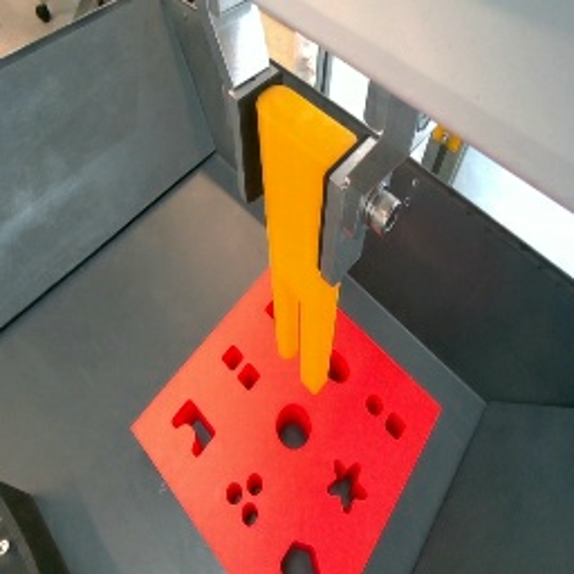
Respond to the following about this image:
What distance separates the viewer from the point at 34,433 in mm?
394

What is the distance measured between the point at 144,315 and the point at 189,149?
8.93 inches

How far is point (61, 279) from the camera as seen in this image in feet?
1.58

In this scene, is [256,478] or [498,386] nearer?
[256,478]

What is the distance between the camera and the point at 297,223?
0.15 meters

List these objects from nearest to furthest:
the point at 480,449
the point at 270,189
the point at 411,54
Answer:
the point at 411,54
the point at 270,189
the point at 480,449

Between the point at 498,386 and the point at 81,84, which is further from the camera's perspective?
the point at 81,84

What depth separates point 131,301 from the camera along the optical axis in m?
0.47

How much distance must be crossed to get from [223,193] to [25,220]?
26.8 cm

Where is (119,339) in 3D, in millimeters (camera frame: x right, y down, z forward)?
(-206, 51, 446)

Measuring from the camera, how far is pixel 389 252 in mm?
439

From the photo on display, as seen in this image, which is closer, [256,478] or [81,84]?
[256,478]

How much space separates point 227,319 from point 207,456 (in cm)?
11.6

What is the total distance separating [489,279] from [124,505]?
426 millimetres

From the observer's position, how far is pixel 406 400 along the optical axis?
1.217 ft

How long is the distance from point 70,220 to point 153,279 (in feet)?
0.43

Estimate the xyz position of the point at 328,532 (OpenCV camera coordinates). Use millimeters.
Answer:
(44, 168, 316)

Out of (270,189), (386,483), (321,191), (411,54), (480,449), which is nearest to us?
(411,54)

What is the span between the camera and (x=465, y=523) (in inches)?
13.49

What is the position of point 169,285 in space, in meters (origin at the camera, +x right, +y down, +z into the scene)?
(-0.153, -0.001, 0.482)

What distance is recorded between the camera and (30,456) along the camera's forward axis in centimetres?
38.4

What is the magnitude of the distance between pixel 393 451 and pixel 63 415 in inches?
14.54

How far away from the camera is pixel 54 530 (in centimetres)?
35.5
